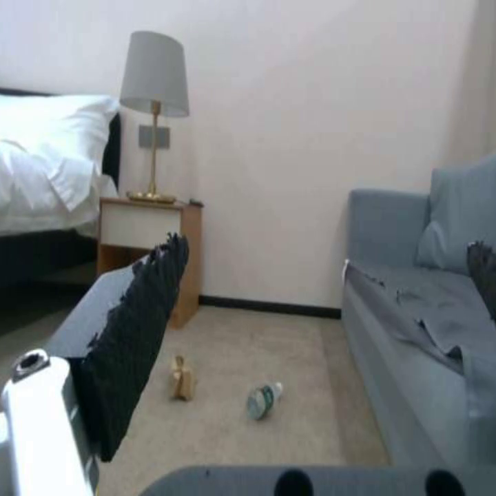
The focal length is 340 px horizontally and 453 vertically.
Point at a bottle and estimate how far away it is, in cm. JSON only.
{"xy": [264, 399], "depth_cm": 99.0}
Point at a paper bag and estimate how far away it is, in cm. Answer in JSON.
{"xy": [183, 377], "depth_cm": 105.0}
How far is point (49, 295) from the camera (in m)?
1.88
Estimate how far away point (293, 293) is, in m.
2.00
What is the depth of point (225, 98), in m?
1.94
